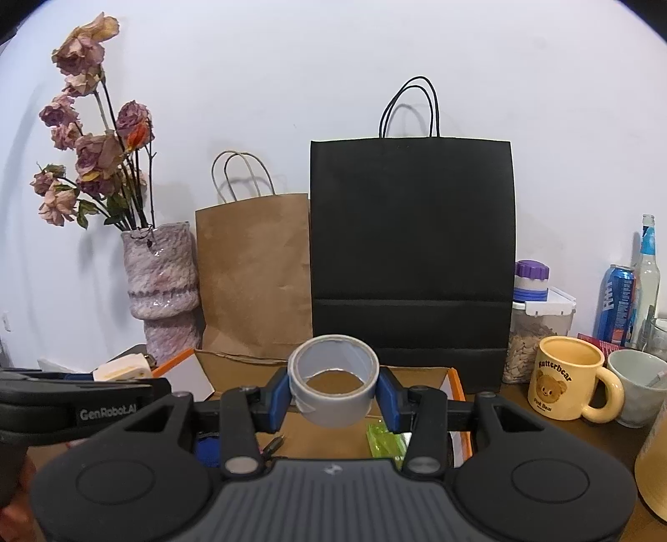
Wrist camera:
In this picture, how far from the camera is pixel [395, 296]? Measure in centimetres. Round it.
37 cm
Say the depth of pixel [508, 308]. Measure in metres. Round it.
0.34 m
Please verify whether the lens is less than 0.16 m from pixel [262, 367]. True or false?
False
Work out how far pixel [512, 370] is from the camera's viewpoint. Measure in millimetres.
378 mm
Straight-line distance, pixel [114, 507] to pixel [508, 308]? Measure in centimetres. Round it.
40 cm
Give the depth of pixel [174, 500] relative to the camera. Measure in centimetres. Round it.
4 cm
